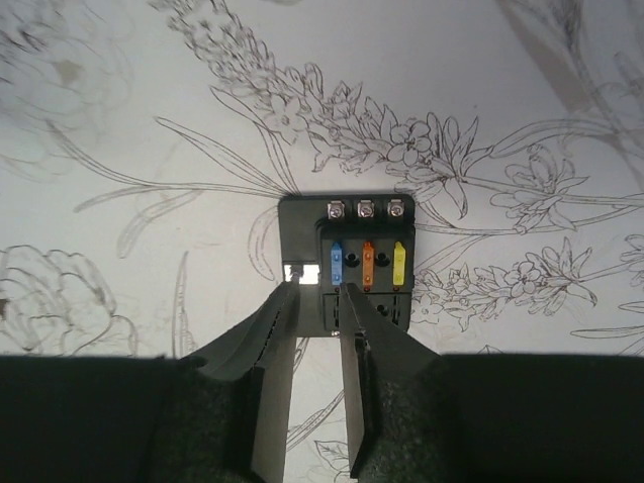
(1) Depth reading at pixel column 430, row 235? (Unit: centimeters)
Solution: 21.4
(2) Depth reading at pixel column 462, row 331? (Unit: centimeters)
Solution: 23.6
(3) Depth reading at pixel column 292, row 116? (Unit: centimeters)
Solution: 19.4
(4) Depth reading at pixel column 594, row 95? (Unit: centimeters)
Solution: 18.3
(5) Depth reading at pixel column 42, row 303? (Unit: centimeters)
Solution: 24.3
(6) Depth reading at pixel column 140, row 110? (Unit: centimeters)
Solution: 19.6
(7) Can you tell if pixel column 561, row 224 is more than 9 cm away from the camera? Write 1 for yes and 0 for no.
Solution: 1
(8) Pixel column 594, row 95 and pixel column 140, row 110: distance? (Unit: centimeters)
Solution: 21.8
